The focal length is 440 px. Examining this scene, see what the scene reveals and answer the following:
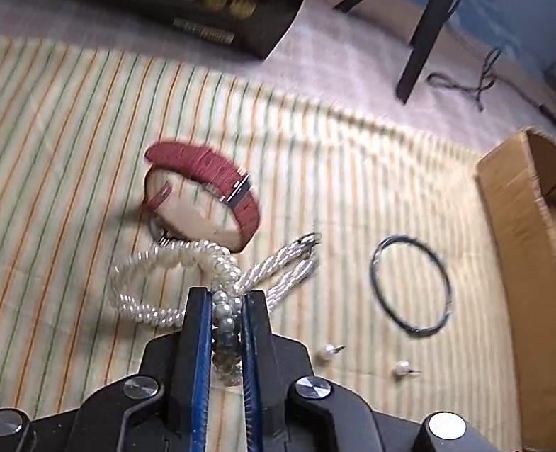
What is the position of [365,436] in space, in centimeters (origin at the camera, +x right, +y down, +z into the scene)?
(1.5, 3.4, 6.5)

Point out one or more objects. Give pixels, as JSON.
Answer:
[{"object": "red watch", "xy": [203, 198]}, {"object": "thick twisted pearl necklace", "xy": [150, 282]}]

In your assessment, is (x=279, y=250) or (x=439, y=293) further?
(x=439, y=293)

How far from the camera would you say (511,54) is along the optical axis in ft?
2.235

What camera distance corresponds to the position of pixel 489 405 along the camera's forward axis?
0.860 ft

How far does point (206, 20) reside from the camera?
0.945 feet

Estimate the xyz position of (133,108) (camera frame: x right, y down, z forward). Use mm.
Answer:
(-86, -70, 246)

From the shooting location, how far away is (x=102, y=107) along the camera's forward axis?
0.237 metres

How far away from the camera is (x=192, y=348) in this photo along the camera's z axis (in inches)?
3.51

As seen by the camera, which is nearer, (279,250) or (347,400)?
(347,400)

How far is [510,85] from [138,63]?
0.530 meters

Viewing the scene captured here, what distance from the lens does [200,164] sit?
0.188 meters

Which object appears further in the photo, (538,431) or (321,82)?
(321,82)

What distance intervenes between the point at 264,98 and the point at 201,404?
0.256m

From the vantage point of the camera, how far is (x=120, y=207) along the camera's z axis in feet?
0.710

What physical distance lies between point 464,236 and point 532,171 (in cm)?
7.7

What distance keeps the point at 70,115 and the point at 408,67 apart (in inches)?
12.02

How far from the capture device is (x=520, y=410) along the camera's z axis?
0.885 ft
